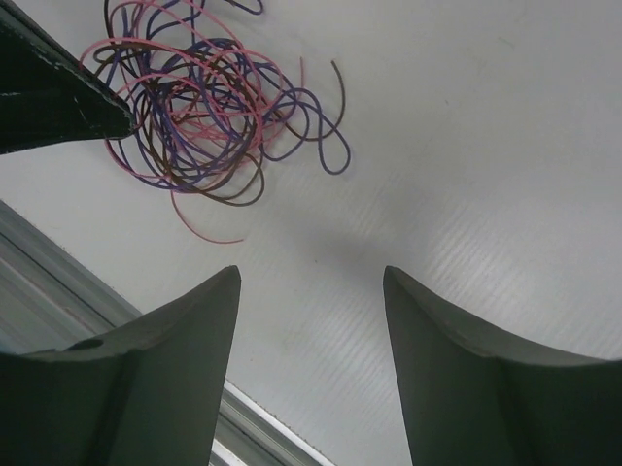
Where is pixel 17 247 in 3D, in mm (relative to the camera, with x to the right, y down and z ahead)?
(-231, 11, 293)

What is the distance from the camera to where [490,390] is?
63 millimetres

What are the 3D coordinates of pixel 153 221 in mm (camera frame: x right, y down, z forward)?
(-112, -8, 267)

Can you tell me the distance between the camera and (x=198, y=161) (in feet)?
0.82

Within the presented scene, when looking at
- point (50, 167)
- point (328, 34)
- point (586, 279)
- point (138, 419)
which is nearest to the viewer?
point (138, 419)

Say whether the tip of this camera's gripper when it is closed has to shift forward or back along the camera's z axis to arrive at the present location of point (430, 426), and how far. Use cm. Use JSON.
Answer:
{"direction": "back", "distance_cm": 5.4}

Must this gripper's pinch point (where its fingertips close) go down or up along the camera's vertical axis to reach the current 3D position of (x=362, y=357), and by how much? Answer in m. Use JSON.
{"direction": "down", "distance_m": 0.062}

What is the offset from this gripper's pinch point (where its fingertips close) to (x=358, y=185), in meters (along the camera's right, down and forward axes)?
(0.030, -0.047, 0.087)

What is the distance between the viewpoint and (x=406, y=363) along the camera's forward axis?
0.12 meters

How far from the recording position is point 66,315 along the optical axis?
285 mm

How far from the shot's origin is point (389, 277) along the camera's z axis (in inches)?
8.61

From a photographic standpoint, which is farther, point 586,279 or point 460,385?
point 586,279

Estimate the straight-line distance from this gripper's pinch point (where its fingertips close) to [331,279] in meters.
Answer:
0.10

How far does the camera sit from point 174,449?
0.09 m

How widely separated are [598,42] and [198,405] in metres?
0.26

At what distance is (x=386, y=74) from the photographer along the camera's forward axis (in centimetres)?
22.9

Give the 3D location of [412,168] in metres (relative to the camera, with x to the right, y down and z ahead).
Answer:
(0.061, -0.040, 0.229)

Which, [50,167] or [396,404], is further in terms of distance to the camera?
[50,167]

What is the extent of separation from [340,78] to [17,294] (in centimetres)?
29.6

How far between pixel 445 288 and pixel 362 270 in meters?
0.05

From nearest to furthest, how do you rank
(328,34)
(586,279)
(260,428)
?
(586,279)
(328,34)
(260,428)

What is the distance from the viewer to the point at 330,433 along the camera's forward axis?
0.812ft

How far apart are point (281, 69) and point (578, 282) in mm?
220

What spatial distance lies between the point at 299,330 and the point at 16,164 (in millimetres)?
253

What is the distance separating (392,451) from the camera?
0.24 metres

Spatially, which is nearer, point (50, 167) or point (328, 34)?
point (328, 34)

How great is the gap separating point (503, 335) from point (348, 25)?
214mm
